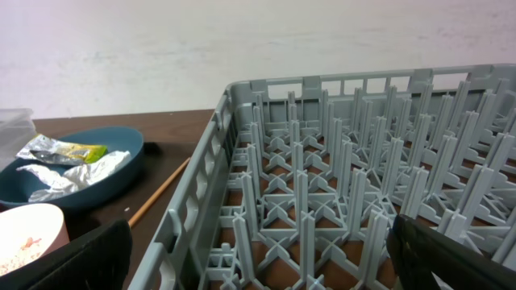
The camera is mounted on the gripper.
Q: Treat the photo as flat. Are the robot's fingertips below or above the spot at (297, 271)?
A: The robot's fingertips appear above the spot at (297, 271) in the photo.
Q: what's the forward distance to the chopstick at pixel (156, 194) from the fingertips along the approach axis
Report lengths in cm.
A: Approximately 23.3 cm.
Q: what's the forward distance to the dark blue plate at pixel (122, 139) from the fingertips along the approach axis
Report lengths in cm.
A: Approximately 35.1 cm.
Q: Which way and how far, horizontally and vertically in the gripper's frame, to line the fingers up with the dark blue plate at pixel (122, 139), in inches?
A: Go 9.4 in left and 4.5 in down.
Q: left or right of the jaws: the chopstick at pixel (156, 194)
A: Hmm, left.
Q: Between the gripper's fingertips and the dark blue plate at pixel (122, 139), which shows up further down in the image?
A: In the image, the gripper's fingertips appear further down.
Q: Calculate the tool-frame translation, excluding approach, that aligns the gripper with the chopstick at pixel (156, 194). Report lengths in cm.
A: It's 14.1 cm left and 14.8 cm down.
